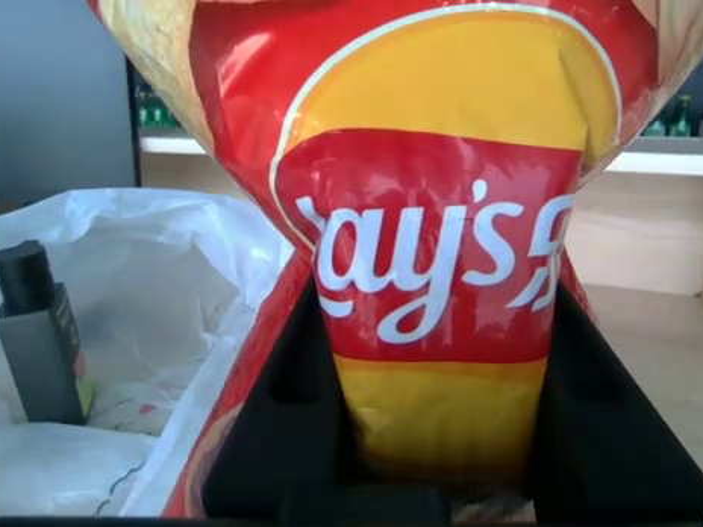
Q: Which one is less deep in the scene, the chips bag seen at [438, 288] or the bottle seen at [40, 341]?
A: chips bag
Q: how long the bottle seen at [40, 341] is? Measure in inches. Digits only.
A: 5.4
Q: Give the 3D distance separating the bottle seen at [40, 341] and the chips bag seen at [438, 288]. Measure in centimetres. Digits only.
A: 39.8
